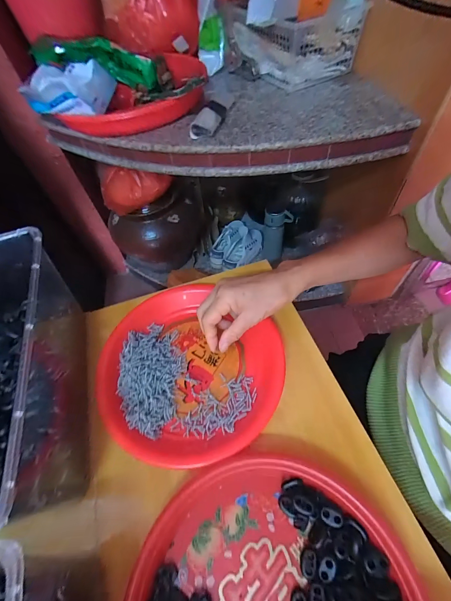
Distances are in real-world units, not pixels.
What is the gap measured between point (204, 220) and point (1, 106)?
65.0 centimetres

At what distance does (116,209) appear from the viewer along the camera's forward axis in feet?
2.61

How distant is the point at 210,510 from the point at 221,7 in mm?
877

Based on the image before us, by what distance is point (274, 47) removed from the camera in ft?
1.83

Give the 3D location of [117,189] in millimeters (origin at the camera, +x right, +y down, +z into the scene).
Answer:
(-295, -302, 743)

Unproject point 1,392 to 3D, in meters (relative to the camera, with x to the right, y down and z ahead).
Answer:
(-0.252, 0.103, 0.305)

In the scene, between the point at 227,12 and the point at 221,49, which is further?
the point at 221,49

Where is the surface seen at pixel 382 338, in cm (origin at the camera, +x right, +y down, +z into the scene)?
(26.8, 6.5, 45.8)

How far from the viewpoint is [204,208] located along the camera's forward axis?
107.1 centimetres

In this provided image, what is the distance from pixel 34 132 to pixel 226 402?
32.92 inches

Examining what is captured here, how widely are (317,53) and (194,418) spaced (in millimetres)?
721

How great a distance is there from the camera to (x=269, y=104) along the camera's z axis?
0.57 m

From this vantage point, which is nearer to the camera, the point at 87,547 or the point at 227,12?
the point at 87,547

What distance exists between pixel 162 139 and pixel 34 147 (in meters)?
0.46

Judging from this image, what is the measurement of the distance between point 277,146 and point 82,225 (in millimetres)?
760

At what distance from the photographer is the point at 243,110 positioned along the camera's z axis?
56.9 centimetres

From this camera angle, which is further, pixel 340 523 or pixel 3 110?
pixel 3 110

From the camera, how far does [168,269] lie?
948 millimetres

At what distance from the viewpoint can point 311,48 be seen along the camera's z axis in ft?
1.77

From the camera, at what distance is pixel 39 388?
29.5 centimetres

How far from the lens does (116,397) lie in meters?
0.33

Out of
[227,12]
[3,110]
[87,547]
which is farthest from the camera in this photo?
[3,110]

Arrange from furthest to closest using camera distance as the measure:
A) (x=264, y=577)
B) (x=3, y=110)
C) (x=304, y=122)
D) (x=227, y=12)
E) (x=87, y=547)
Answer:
(x=3, y=110) > (x=227, y=12) > (x=304, y=122) > (x=87, y=547) > (x=264, y=577)
